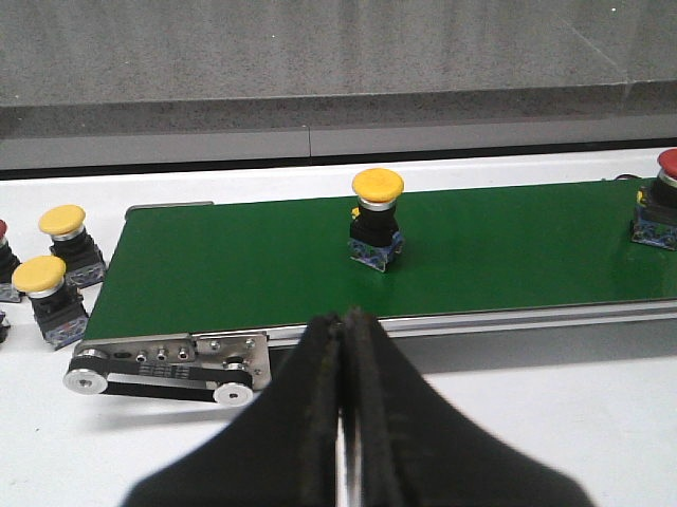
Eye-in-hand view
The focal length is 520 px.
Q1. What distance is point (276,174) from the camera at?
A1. 63.8 centimetres

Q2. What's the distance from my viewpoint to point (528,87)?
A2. 59.6 centimetres

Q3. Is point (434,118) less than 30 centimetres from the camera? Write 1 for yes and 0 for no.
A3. 0

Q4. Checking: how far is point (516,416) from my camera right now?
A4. 39.0 centimetres

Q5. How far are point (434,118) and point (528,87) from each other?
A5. 11.0 centimetres

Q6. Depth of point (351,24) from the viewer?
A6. 76.7 centimetres

